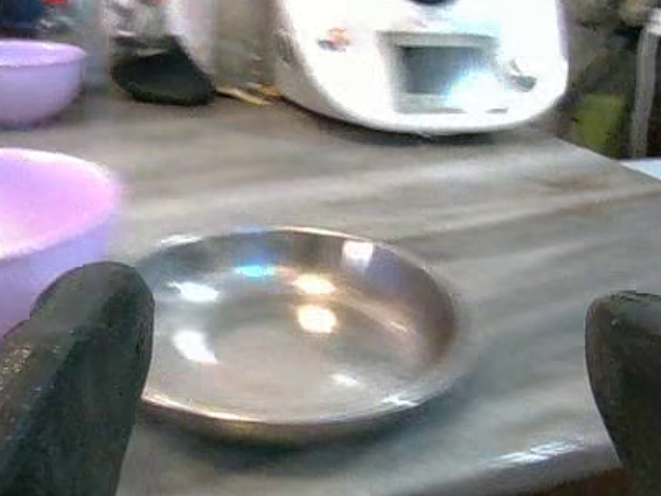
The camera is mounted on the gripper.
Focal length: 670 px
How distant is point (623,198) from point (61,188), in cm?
41.2 centimetres

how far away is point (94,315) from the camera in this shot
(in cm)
7.9 centimetres

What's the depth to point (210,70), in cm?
75.7 centimetres

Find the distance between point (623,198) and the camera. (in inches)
20.6 inches

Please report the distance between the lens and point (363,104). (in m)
0.601 metres

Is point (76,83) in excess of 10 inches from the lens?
yes

